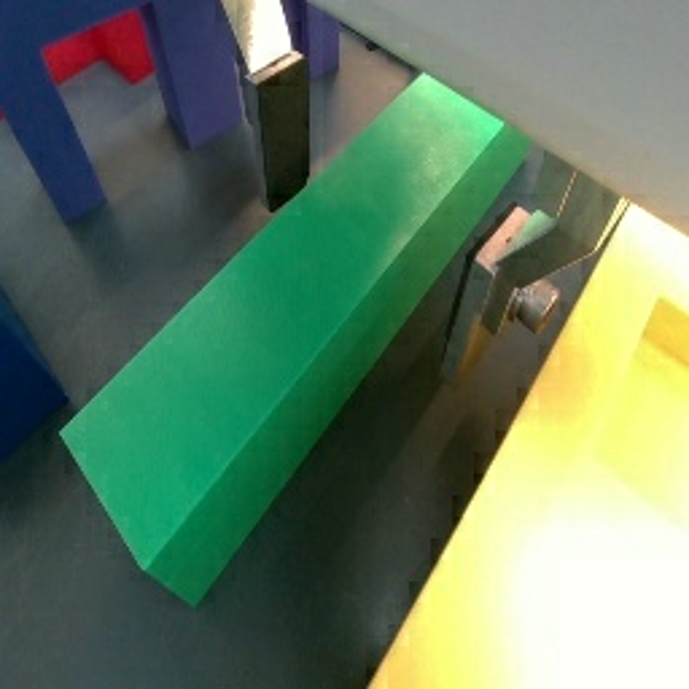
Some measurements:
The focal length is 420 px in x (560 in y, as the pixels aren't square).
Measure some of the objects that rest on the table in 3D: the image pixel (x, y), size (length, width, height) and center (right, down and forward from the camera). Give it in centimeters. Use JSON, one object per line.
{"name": "green rectangular block", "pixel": [192, 442], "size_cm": [17.4, 4.0, 3.7], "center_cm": [0.2, -1.7, 14.7]}

